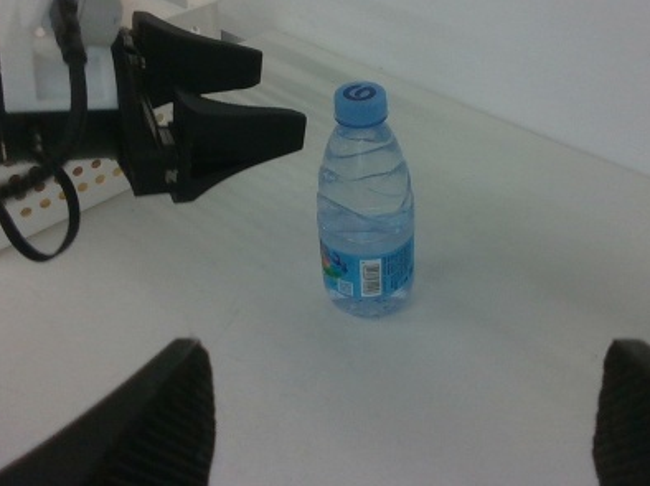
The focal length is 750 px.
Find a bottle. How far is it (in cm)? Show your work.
Location: (363, 172)
Edge pixels: (317, 200), (413, 200)
Span in pixels = 413 - 317 = 96 px
Real span ≈ 6.0 cm
Depth = focal length × real span / span in pixels = 750 × 6.0 / 96 = 46.9 cm
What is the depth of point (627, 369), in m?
0.105
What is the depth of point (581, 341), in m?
0.499
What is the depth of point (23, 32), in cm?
31.9
